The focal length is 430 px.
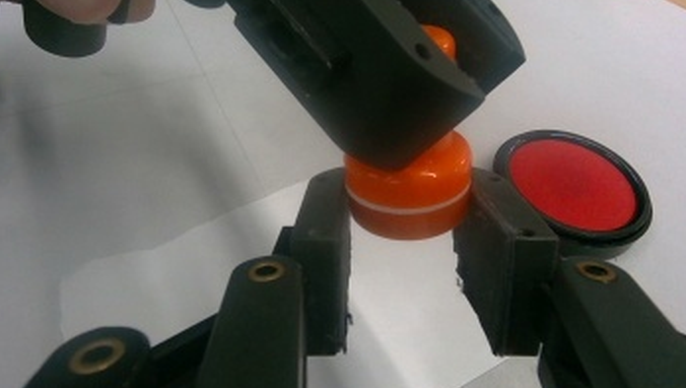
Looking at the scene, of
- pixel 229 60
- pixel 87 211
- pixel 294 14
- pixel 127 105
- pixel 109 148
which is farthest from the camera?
pixel 229 60

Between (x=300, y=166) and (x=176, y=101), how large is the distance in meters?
0.081

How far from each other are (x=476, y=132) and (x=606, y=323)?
0.178 metres

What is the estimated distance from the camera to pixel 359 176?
0.236ft

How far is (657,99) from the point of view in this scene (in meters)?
0.248

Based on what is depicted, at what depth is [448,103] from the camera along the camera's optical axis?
0.064 meters

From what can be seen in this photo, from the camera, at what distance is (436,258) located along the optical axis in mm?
169

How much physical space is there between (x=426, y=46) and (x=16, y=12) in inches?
12.42

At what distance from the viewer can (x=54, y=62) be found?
0.244 m

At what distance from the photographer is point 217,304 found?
0.508ft

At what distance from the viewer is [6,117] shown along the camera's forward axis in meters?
0.213

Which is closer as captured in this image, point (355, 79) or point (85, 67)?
point (355, 79)

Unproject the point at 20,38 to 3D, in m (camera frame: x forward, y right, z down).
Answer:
(0.257, -0.189, -0.092)

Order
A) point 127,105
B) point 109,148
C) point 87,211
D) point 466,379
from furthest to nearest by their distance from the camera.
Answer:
point 127,105 → point 109,148 → point 87,211 → point 466,379

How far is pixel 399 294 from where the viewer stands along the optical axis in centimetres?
15.9

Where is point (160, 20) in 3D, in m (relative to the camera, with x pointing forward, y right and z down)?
(0.278, -0.118, -0.112)

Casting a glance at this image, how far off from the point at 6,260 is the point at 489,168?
0.203 meters

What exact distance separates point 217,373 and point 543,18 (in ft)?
1.123

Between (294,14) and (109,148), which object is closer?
(294,14)

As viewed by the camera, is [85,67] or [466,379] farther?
[85,67]

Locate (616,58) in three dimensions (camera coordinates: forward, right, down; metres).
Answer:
(0.277, 0.186, -0.093)

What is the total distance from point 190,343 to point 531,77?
9.99 inches

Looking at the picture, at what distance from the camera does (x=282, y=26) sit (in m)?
0.067
